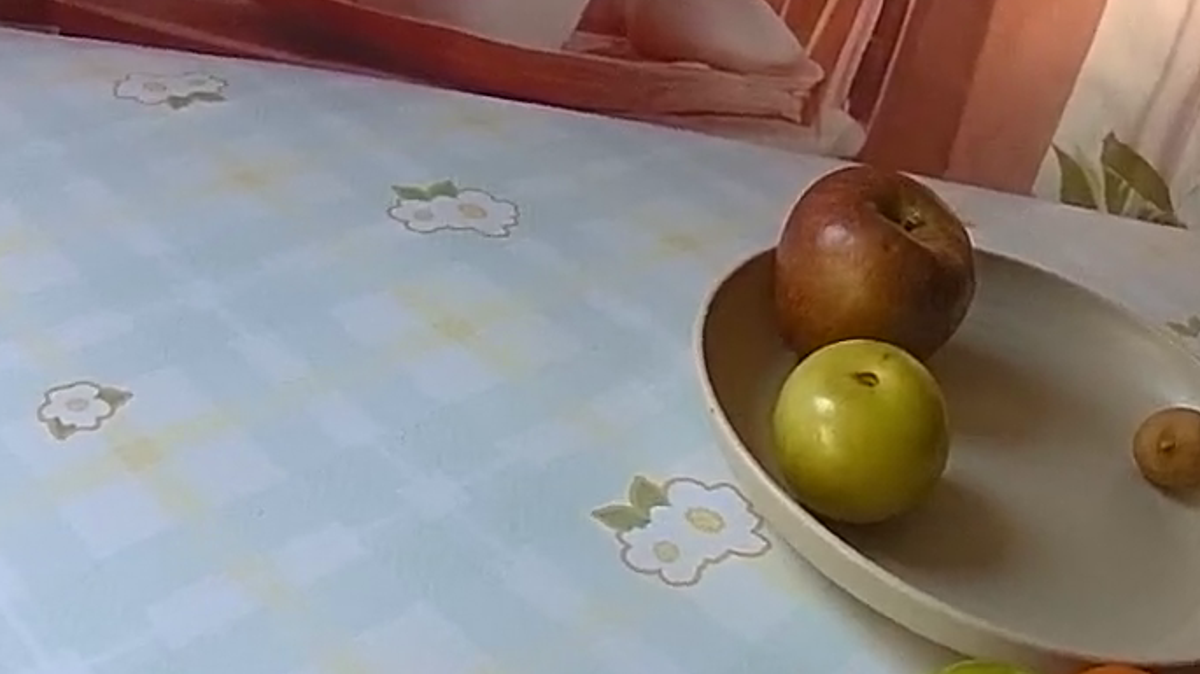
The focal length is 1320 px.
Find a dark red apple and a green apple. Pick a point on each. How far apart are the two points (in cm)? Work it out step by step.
Dark red apple: at (868, 258), depth ≈ 36.1 cm
Green apple: at (861, 433), depth ≈ 32.1 cm
Offset in the image plane ≈ 5.0 cm
Depth offset = 36.1 - 32.1 = 4.0 cm
Straight-line distance = √(offset in the image plane² + depth offset²) = √(5.0² + 4.0²) = 6.4 cm
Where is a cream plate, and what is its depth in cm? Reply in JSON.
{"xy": [1095, 592], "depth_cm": 34.0}
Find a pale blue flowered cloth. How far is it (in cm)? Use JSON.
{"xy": [62, 365], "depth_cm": 34.1}
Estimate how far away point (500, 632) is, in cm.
29.7
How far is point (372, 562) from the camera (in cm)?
30.6
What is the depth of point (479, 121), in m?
0.508
